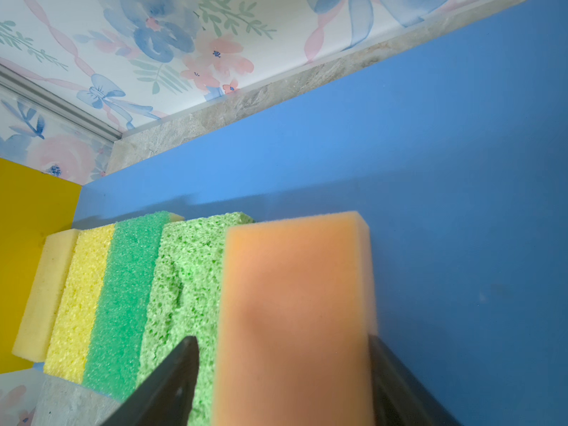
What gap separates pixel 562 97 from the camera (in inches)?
3.92

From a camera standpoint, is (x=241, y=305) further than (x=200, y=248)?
No

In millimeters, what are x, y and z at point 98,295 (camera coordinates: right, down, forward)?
(-149, 62, 189)

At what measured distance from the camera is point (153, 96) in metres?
0.513

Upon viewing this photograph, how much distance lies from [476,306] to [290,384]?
0.078 meters

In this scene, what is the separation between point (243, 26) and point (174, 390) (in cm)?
42.3

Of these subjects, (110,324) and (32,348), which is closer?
(110,324)

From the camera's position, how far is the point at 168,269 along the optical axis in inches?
6.18

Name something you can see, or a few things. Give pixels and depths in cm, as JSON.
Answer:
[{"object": "orange sponge", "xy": [296, 313], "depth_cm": 9.8}]

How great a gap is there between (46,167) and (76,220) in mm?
420

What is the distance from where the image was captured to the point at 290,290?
0.333 ft

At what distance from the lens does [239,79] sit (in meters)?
0.445

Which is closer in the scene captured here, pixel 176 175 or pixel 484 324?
pixel 484 324

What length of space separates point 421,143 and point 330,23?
307mm

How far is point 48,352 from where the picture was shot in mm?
211

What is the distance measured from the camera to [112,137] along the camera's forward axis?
656mm

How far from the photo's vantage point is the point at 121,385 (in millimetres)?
149

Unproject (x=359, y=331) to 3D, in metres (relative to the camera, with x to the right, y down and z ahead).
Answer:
(0.027, 0.040, 0.087)
